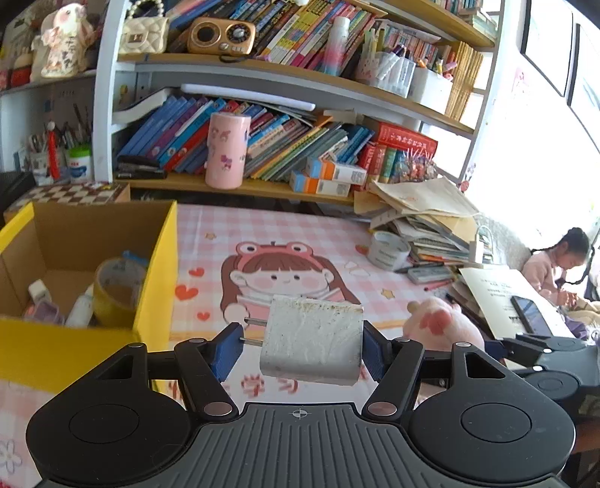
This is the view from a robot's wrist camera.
Tell which is farther away: the spot at (x=251, y=360) or the pink checked desk mat near (x=300, y=233).
=> I'd go with the pink checked desk mat near (x=300, y=233).
farther from camera: the spot at (x=369, y=253) or the spot at (x=402, y=389)?
=> Probably the spot at (x=369, y=253).
Please identify which of the spot at (x=243, y=306) and the spot at (x=378, y=244) is nearest the camera.
=> Closer: the spot at (x=243, y=306)
Not the pixel distance, the real one: how far is the spot at (x=378, y=244) from the pink checked desk mat near (x=300, y=233)? (Unit: cm)
=> 16.0 centimeters
How far from the camera would you say the spot at (x=269, y=202) is? (Unit: cm)
=> Approximately 67.9 centimeters.
What's the depth to the spot at (x=429, y=276)? (Unit: cm)
=> Approximately 51.2 centimeters.
Now find how far the spot at (x=243, y=306) is from the spot at (x=402, y=389). (Unit: cm)
=> Roughly 31.7 centimeters in a straight line.
